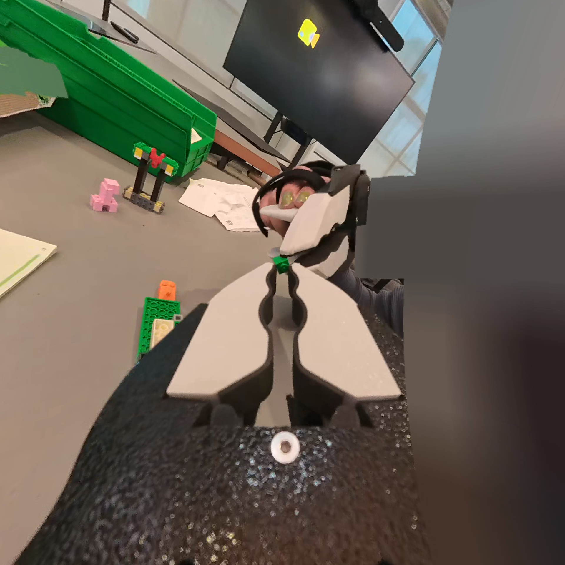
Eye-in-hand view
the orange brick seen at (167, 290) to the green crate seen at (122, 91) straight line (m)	0.346
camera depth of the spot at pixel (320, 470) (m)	0.046
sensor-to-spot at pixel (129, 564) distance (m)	0.036
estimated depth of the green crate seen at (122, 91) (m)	0.366
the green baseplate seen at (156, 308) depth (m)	0.227
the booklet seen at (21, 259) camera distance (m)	0.203
